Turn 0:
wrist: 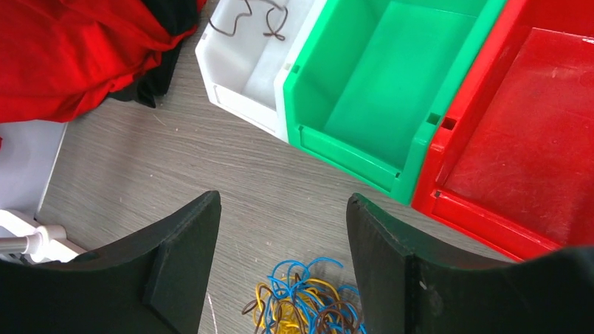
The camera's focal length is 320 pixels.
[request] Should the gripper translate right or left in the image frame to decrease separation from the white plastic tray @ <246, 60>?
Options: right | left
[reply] left
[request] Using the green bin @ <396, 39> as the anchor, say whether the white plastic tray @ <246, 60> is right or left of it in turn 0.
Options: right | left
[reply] left
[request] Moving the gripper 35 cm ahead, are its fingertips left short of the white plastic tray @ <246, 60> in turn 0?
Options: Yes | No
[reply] No
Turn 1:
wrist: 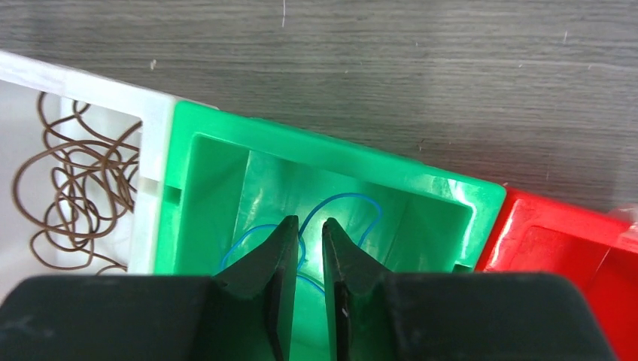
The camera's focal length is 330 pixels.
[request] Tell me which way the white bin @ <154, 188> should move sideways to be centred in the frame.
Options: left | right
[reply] right
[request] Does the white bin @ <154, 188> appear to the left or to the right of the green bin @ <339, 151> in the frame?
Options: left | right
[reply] left
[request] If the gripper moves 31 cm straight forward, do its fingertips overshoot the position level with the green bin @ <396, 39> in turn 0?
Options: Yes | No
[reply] Yes
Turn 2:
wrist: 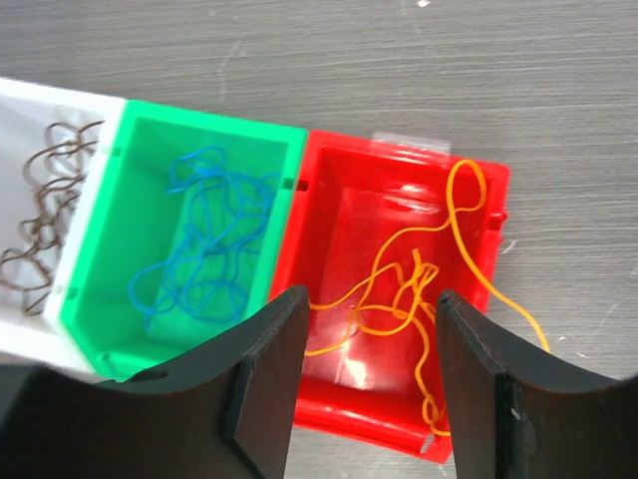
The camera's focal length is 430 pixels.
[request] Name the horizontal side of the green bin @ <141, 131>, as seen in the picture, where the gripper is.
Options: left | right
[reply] right
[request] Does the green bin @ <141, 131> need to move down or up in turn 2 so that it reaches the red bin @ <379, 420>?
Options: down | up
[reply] down
